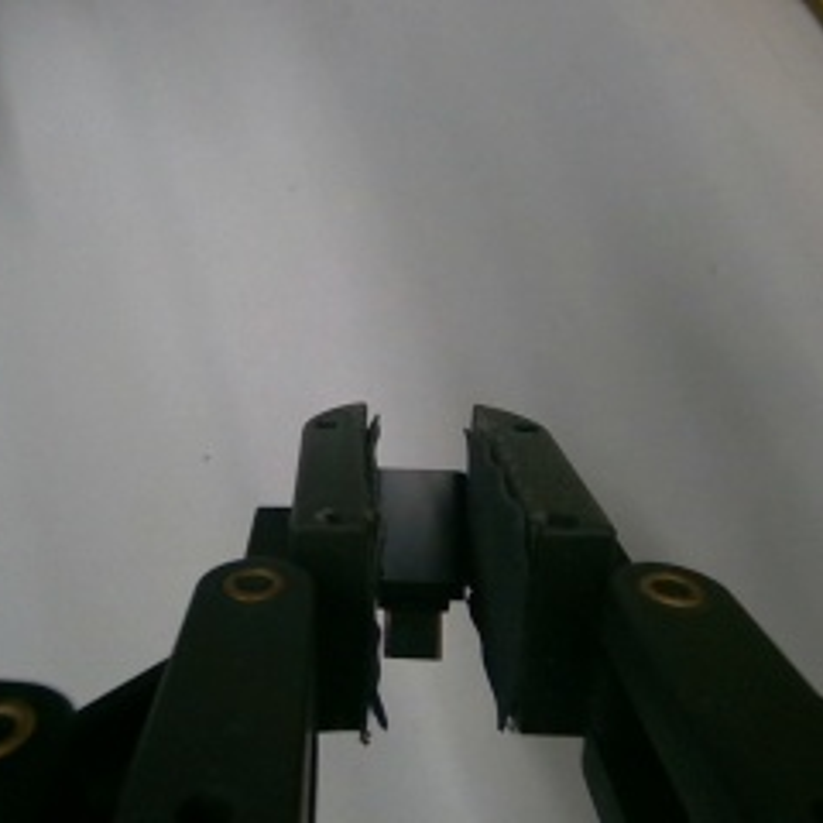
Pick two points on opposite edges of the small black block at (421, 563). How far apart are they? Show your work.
Actual span ≈ 2.2 cm
Opposite edges: (421, 471), (421, 656)
Span in the image = 656 − 471 = 185 px
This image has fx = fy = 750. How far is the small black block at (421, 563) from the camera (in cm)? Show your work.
Distance from the camera = focal length × actual span ÷ span in the image = 750 × 2.2 ÷ 185 = 8.9 cm
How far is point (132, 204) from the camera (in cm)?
19.7
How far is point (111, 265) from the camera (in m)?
0.191
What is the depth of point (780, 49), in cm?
19.6
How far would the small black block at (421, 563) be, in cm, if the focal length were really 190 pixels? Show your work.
Distance from the camera = focal length × actual span ÷ span in the image = 190 × 2.2 ÷ 185 = 2.3 cm
